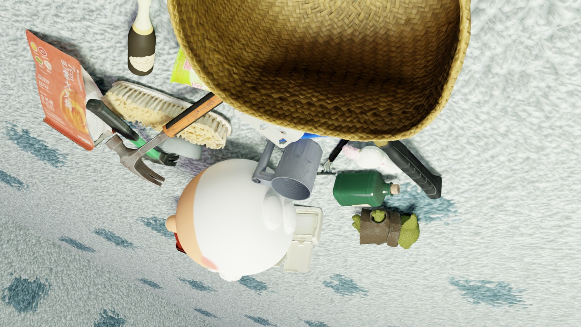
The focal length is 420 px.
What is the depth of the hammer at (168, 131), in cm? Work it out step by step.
Opposite edges: (210, 91), (146, 180)
Actual size parallel to the image plane: about 21.2 cm
Apparent size = sqrt((210 - 146)^2 + (180 - 91)^2) = 110 px
Distance from the camera = focal length * actual size / apparent size = 420 * 21.2 / 110 = 80.9 cm
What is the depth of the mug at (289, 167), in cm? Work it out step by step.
Opposite edges: (310, 138), (283, 196)
Actual size parallel to the image plane: about 12.9 cm
Apparent size = sqrt((310 - 283)^2 + (196 - 138)^2) = 64 px
Distance from the camera = focal length * actual size / apparent size = 420 * 12.9 / 64 = 84.7 cm
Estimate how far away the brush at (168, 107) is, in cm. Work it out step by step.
Opposite edges: (106, 92), (230, 134)
Actual size parallel to the image plane: about 27.3 cm
Apparent size = sqrt((230 - 106)^2 + (134 - 92)^2) = 131 px
Distance from the camera = focal length * actual size / apparent size = 420 * 27.3 / 131 = 87.5 cm
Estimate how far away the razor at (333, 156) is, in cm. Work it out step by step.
Opposite edges: (348, 140), (325, 174)
Actual size parallel to the image plane: about 8.3 cm
Apparent size = sqrt((348 - 325)^2 + (174 - 140)^2) = 41 px
Distance from the camera = focal length * actual size / apparent size = 420 * 8.3 / 41 = 85.0 cm
